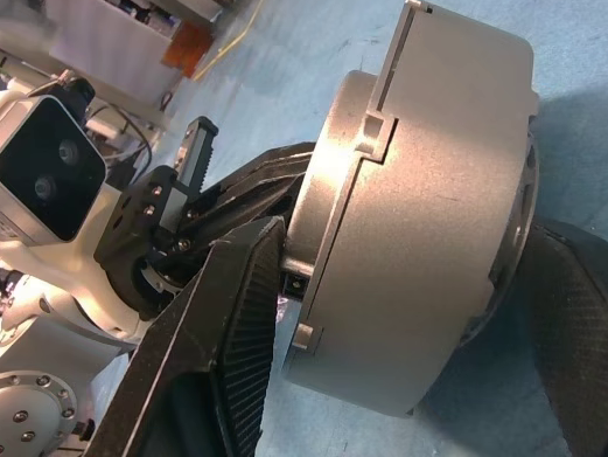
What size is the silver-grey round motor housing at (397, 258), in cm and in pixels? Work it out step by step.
Real size ≈ 9.0 cm
Edges: (349, 400), (479, 22)
Size in the image = √((479 - 349)² + (400 - 22)²) = 400 px
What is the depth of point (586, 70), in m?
0.14
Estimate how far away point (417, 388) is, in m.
0.09
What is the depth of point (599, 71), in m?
0.14
